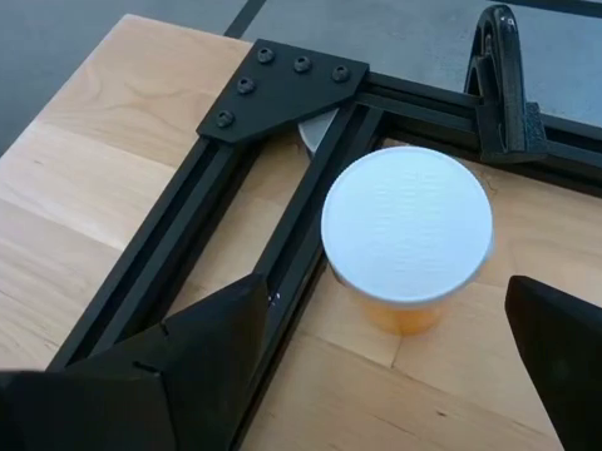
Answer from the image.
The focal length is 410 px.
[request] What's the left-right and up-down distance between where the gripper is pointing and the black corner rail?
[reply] 0.028 m to the left, then 0.009 m up
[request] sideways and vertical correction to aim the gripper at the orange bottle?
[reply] 0.005 m to the right, then 0.016 m up
